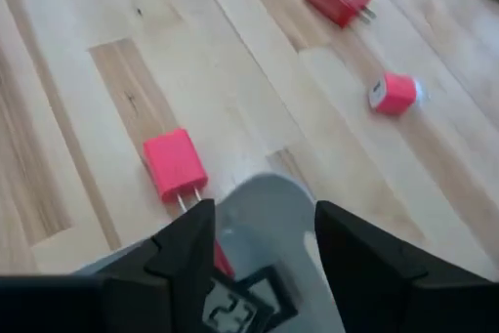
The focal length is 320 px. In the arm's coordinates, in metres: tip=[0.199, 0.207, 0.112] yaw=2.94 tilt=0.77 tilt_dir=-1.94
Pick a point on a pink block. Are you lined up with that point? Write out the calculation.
Pink block: pixel (176, 164)
Spot straight below the gripper: (223, 252)
Gap right in the picture ≈ -0.036 m
Gap up in the picture ≈ 0.052 m
Picture right, in the arm's axes = (cos(yaw), sin(yaw)) = (cos(2.94), sin(2.94)) = (-0.980, 0.200)
Picture up, in the arm's axes = (-sin(yaw), cos(yaw)) = (-0.200, -0.980)
Move = gap right × picture right + gap up × picture up = -0.036 × (-0.980, 0.200) + 0.052 × (-0.200, -0.980) = (0.025, -0.058) m
Target = tip + move = (0.199, 0.207) + (0.025, -0.058) = (0.224, 0.149) m
Length of the move = √(0.025² + (-0.058)²) = 0.063 m
Lined up (within 0.02 m)? 0.063 ≥ 0.02, so no
